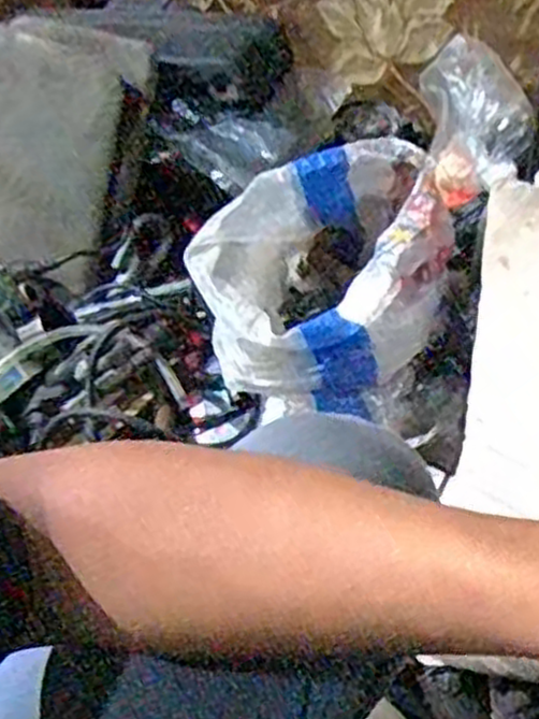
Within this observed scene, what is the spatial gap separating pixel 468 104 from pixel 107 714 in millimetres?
692

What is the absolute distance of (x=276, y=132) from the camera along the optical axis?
84.8 cm

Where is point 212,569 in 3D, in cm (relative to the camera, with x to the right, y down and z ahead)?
(-2.1, 7.9, 30.5)

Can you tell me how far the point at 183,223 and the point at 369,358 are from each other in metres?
0.249

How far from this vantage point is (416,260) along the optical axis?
0.716 metres

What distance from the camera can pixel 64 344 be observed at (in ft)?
2.668

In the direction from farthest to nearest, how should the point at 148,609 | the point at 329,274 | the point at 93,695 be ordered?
1. the point at 329,274
2. the point at 93,695
3. the point at 148,609

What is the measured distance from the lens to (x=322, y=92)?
88.0 centimetres

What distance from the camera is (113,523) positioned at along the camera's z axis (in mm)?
322

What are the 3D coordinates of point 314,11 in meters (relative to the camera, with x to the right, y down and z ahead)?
(0.054, -0.391, 0.967)

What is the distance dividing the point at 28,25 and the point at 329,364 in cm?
41.2

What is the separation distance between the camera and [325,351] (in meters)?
0.722

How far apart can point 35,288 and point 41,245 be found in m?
0.044

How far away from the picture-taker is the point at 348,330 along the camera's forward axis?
0.711 meters

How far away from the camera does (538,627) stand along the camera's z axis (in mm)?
252

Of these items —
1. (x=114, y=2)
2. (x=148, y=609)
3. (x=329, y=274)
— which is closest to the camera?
(x=148, y=609)

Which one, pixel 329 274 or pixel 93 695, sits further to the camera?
pixel 329 274

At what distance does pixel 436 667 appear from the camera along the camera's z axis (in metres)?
0.647

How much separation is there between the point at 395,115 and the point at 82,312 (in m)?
0.399

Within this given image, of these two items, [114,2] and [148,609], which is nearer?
[148,609]

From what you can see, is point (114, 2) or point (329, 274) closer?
point (329, 274)

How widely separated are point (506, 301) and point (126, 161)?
40.3cm

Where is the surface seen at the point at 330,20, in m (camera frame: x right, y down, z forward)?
(0.072, -0.380, 0.964)
